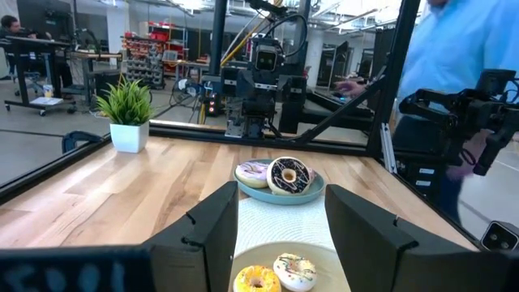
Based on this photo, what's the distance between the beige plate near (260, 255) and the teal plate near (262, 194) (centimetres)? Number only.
16.2
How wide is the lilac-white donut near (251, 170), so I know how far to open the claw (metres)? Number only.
0.054
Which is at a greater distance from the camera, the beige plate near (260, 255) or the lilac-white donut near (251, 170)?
lilac-white donut
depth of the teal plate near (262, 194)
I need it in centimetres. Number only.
44.3
